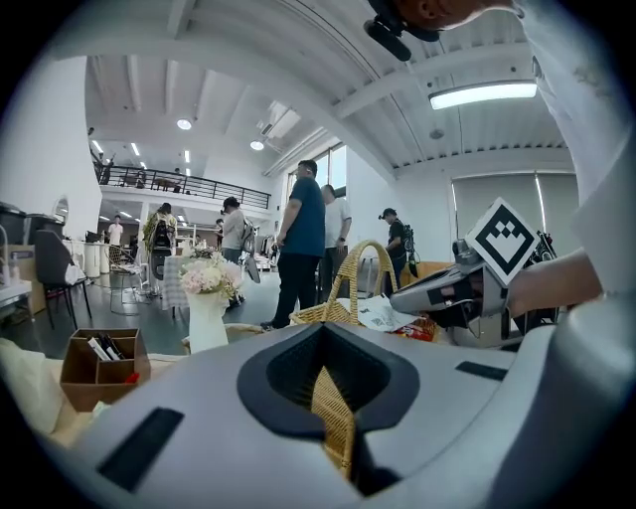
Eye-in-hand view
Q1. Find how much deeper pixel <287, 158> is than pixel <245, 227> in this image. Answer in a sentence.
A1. Compared with pixel <245, 227>, pixel <287, 158> is farther from the lens by 3.01 m.

